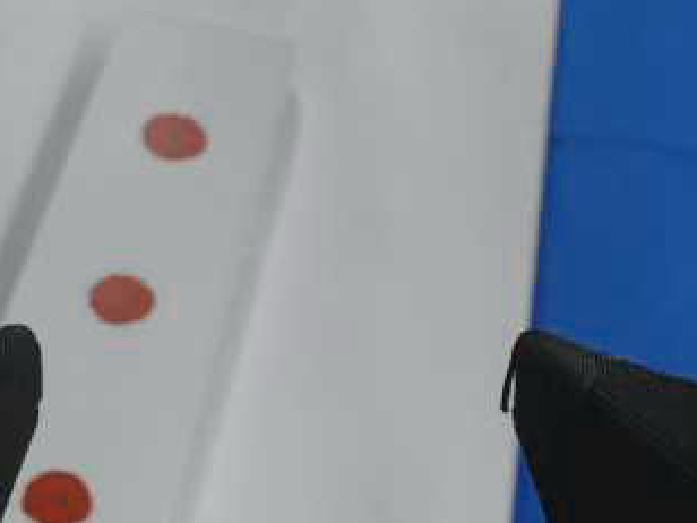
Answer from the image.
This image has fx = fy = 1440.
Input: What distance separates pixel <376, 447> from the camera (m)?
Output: About 0.385 m from the camera.
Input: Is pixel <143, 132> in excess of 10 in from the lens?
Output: yes
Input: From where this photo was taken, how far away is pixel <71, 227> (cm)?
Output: Approximately 39.6 cm.
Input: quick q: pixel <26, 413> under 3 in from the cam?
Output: no
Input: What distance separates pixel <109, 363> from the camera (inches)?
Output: I'd estimate 14.5 in.
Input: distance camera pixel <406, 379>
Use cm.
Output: It's about 40.1 cm away.
